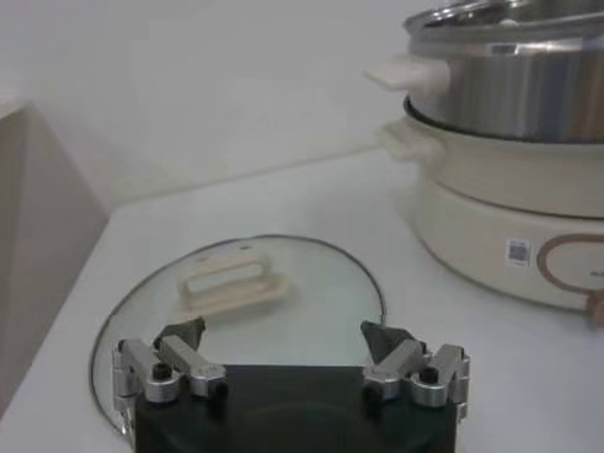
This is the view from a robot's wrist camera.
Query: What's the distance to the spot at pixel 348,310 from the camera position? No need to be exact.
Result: Its depth is about 381 mm.
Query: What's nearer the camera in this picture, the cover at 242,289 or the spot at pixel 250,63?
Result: The cover at 242,289 is nearer the lens.
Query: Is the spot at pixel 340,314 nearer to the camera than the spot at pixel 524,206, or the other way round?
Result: the spot at pixel 524,206
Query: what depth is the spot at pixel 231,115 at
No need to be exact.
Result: Maybe 640 mm.
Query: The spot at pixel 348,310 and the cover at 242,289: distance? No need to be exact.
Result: Around 100 mm.
